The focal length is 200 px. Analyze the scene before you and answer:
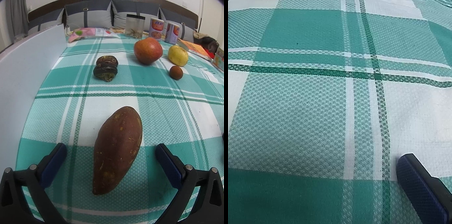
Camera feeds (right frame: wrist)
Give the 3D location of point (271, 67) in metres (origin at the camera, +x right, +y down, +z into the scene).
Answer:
(-0.053, -0.034, 0.148)

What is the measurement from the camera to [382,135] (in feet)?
0.41

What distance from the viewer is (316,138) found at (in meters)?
0.12

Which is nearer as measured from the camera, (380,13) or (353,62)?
(353,62)

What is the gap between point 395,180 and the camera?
0.362 feet

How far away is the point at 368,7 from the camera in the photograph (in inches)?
8.43

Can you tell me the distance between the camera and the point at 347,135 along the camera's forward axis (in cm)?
12.3

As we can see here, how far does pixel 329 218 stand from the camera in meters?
0.10

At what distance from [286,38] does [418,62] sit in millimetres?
120

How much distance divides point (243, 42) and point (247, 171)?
4.67 inches

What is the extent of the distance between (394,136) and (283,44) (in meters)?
0.12

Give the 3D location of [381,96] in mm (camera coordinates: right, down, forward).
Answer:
(30, -10, 142)

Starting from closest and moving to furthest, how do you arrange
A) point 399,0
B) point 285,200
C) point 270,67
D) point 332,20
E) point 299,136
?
point 285,200, point 299,136, point 270,67, point 332,20, point 399,0

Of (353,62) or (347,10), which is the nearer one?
(353,62)

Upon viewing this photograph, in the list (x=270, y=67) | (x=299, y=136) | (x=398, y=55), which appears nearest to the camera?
(x=299, y=136)

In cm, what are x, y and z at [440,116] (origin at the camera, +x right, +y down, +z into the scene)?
(7.6, 0.5, 13.9)

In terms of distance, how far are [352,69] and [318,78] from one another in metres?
0.03

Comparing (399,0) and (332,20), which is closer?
(332,20)

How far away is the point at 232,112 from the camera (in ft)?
0.40

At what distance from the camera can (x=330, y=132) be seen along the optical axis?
123 millimetres

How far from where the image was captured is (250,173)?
10.2 centimetres

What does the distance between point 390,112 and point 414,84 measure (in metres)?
0.04

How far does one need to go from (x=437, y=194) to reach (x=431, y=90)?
0.318ft
